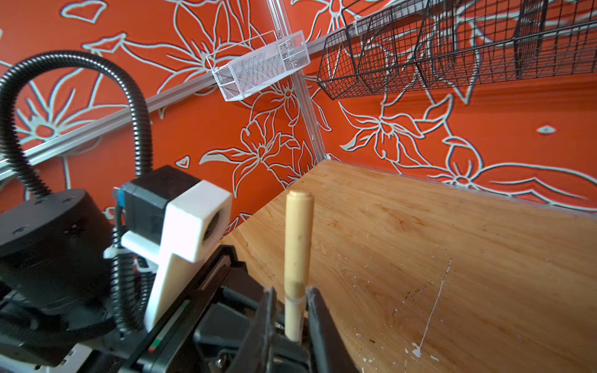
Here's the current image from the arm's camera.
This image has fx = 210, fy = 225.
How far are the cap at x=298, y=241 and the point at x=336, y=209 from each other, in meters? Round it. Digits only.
0.53
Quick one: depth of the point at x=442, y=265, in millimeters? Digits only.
382
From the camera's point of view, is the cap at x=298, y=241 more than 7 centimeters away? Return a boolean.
True
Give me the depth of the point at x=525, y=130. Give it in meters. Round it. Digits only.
0.39
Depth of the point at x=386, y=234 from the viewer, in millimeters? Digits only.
481
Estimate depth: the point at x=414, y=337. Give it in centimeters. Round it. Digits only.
32
